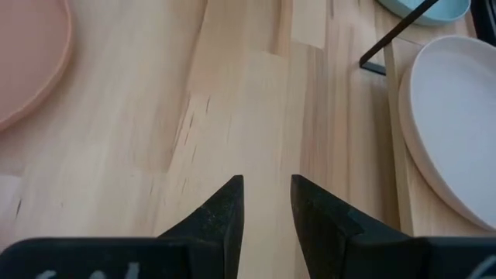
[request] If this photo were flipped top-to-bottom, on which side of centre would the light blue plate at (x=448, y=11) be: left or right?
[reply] Right
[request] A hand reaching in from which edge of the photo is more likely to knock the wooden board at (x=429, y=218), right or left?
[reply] Right
